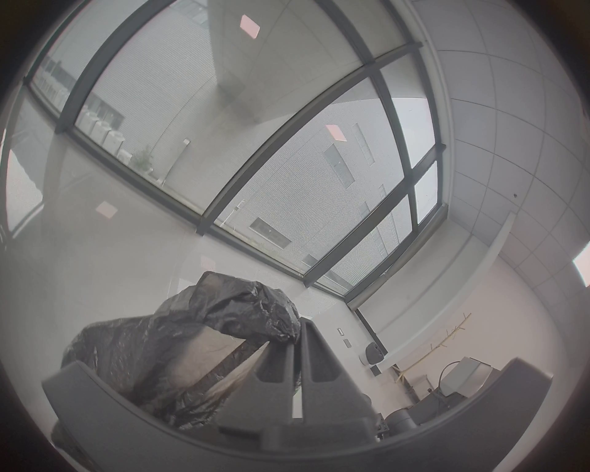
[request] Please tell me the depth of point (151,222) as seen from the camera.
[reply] 0.775 meters
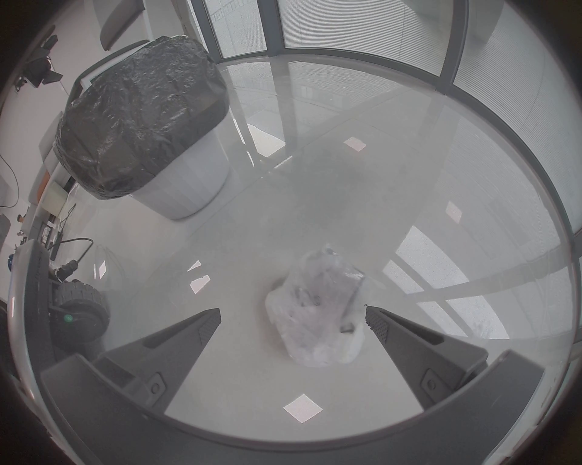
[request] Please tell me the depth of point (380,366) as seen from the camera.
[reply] 0.127 meters
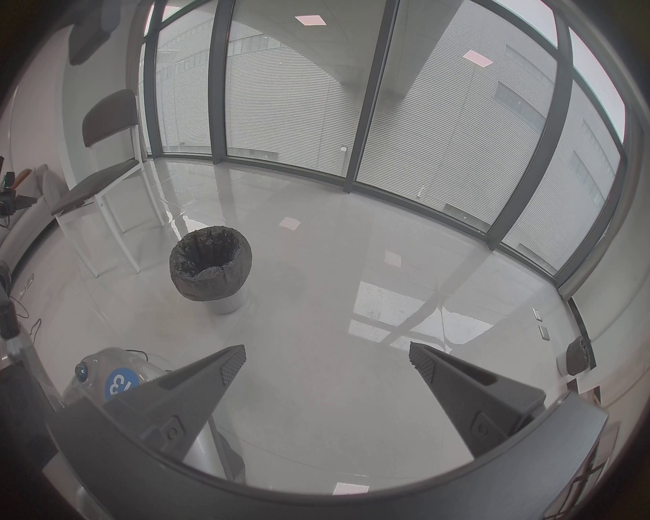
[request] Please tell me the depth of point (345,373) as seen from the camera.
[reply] 0.495 meters
